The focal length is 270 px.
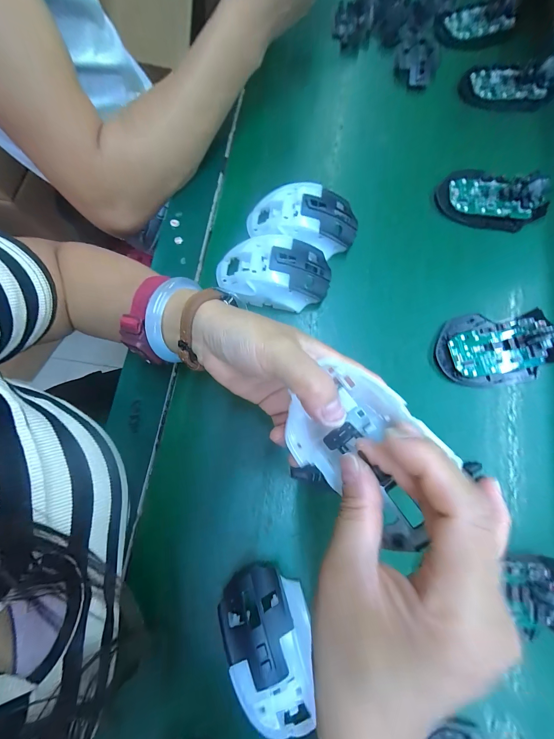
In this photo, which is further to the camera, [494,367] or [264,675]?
[494,367]

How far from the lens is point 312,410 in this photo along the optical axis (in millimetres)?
140

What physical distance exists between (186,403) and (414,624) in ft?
0.777

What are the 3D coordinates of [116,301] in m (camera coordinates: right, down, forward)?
(-0.134, -0.057, 0.228)

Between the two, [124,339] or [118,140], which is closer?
[124,339]

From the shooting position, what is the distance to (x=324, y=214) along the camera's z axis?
0.916 ft

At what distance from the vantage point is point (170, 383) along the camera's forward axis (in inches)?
10.88

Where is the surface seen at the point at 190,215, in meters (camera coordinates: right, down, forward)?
(-0.100, -0.177, 0.314)

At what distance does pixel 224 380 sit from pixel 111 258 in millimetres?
169

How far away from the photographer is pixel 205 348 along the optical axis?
0.612 feet

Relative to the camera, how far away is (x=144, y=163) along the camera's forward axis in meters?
0.281

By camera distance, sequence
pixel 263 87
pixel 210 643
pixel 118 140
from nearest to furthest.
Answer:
pixel 210 643 < pixel 118 140 < pixel 263 87

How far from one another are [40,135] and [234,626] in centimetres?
44.3

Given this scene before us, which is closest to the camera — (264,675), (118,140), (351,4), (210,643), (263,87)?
(264,675)

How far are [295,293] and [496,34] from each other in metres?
0.477

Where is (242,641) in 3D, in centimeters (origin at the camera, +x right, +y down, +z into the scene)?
(-2.6, 20.4, 20.2)

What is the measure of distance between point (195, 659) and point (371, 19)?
2.401 feet

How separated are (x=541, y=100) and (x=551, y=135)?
47mm

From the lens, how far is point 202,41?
0.865 ft

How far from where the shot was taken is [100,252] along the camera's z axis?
0.845 ft

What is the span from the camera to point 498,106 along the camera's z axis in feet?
1.178

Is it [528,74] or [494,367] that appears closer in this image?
[494,367]

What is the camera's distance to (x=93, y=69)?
35.1 centimetres
